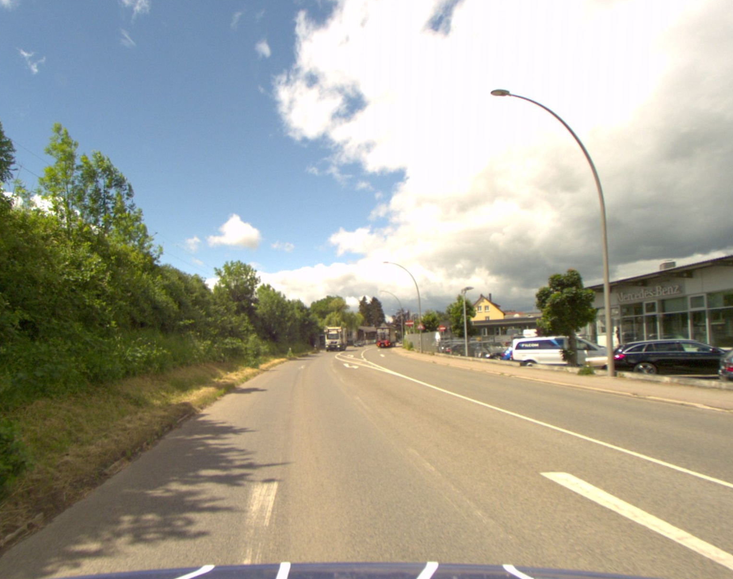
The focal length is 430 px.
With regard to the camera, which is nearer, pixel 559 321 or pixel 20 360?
pixel 20 360

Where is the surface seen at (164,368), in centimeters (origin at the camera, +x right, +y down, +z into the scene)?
(-632, 239, 1236)

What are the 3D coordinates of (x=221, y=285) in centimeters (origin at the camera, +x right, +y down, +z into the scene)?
(-1234, -32, 3497)

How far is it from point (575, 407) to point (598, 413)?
2.38 ft

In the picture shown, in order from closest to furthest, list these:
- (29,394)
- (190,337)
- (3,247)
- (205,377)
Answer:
(29,394) → (3,247) → (205,377) → (190,337)

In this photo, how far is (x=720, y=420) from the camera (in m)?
9.32

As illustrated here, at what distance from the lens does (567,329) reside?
23.1 meters

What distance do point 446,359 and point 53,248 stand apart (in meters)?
25.9

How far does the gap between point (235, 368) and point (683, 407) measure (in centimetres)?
1722

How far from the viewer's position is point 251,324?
36873 mm

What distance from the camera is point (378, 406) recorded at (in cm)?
1049

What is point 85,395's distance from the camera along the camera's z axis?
7.89 metres

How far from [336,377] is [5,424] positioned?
14.2 m

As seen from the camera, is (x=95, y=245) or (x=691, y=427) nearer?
(x=691, y=427)

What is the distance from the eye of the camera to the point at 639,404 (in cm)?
1130

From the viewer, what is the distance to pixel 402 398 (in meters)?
12.1

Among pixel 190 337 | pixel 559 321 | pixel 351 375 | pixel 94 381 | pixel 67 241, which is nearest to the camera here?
pixel 94 381

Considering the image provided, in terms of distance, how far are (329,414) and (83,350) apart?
5687 millimetres

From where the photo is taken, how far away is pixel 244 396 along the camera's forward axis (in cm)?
1265

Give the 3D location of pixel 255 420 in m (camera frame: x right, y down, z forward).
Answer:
(-2.42, 2.78, 8.73)

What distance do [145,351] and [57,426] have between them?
234 inches

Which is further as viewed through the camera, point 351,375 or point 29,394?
point 351,375

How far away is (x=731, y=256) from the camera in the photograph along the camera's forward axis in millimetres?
25809
